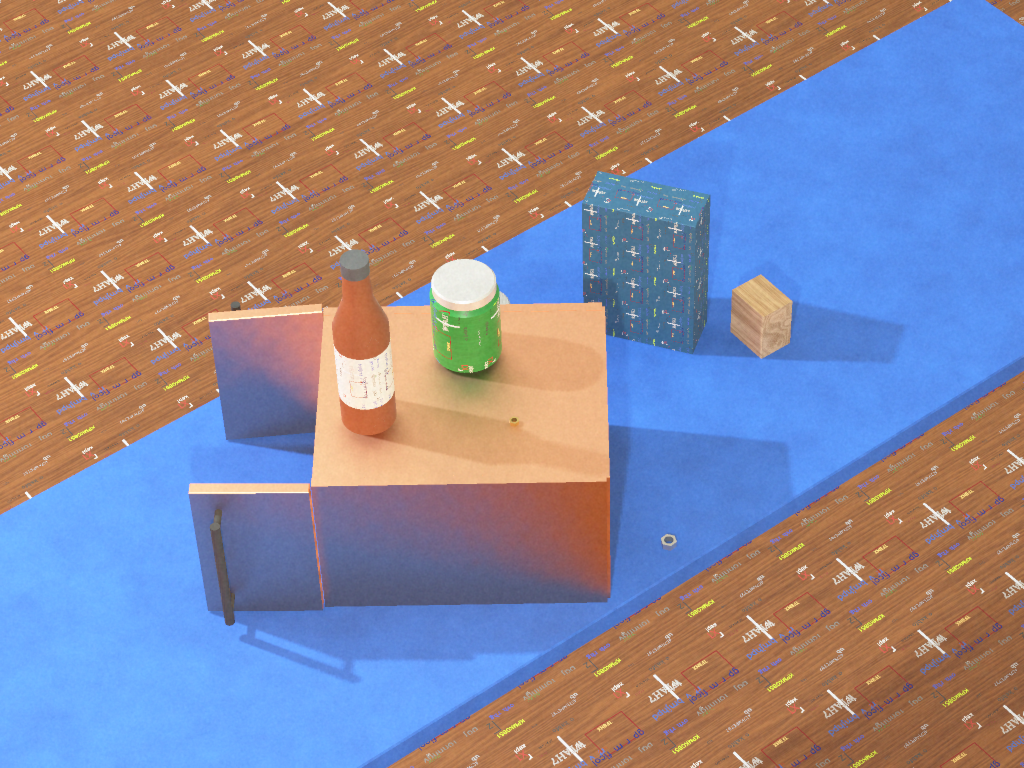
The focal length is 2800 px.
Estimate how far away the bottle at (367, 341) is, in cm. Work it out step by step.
Physical size: about 5.7 cm
Opposite edges: (334, 345), (389, 339)
Size in pixels = sqrt((389 - 334)^2 + (345 - 339)^2) = 55 px
Distance from the camera = focal length * physical size / size in pixels = 2800 * 5.7 / 55 = 290.2 cm
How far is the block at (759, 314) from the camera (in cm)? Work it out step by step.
Physical size: about 9.5 cm
Opposite edges: (732, 290), (789, 341)
Size in pixels = sqrt((789 - 732)^2 + (341 - 290)^2) = 76 px
Distance from the camera = focal length * physical size / size in pixels = 2800 * 9.5 / 76 = 350.0 cm
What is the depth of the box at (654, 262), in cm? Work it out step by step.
Physical size: about 14.7 cm
Opposite edges: (583, 260), (708, 264)
Size in pixels = sqrt((708 - 583)^2 + (264 - 260)^2) = 125 px
Distance from the camera = focal length * physical size / size in pixels = 2800 * 14.7 / 125 = 329.3 cm
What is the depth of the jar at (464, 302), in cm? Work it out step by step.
Physical size: about 12.5 cm
Opposite edges: (463, 259), (468, 372)
Size in pixels = sqrt((468 - 463)^2 + (372 - 259)^2) = 113 px
Distance from the camera = focal length * physical size / size in pixels = 2800 * 12.5 / 113 = 309.7 cm
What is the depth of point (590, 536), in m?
3.019
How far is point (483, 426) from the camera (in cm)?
301.8
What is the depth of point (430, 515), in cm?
299.5
